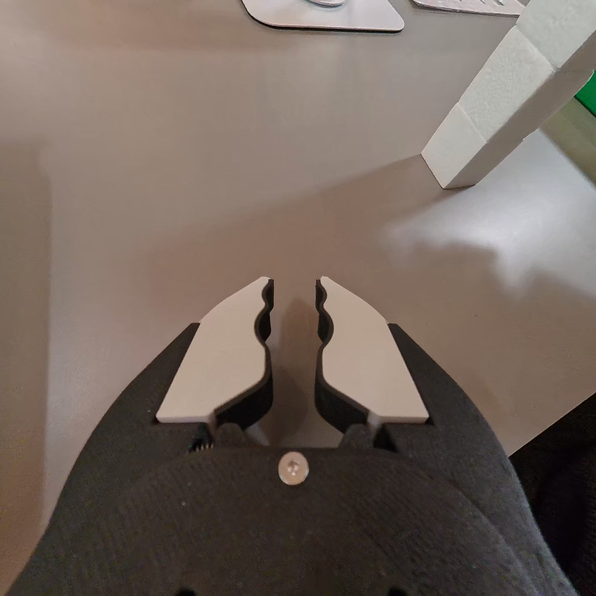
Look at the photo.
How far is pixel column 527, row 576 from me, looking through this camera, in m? Approx. 0.038 m
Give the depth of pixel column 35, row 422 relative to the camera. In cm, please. Approx. 12.4 cm
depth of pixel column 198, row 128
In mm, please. Approx. 215 mm
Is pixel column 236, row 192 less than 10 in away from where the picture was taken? Yes
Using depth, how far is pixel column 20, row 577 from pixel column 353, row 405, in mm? Approx. 67 mm
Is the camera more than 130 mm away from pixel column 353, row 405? No
